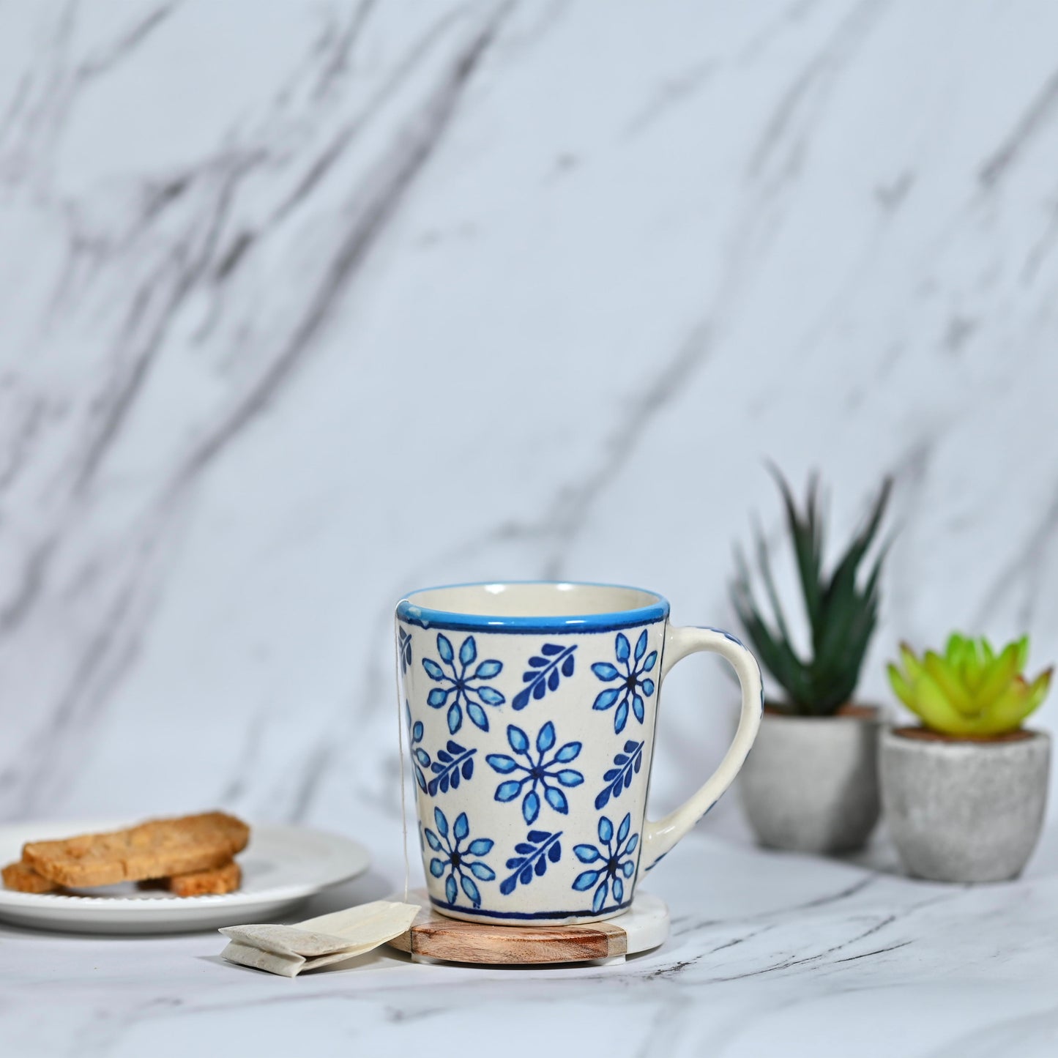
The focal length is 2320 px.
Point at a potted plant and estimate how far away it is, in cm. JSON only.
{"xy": [817, 690], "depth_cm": 95.4}
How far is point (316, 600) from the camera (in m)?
1.048
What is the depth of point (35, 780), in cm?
102.1
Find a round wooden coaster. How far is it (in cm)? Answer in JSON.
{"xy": [534, 937], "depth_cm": 76.4}
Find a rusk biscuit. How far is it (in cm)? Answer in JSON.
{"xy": [140, 850], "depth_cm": 83.3}
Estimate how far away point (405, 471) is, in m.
1.050
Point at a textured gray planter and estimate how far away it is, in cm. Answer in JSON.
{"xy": [965, 804], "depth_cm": 88.2}
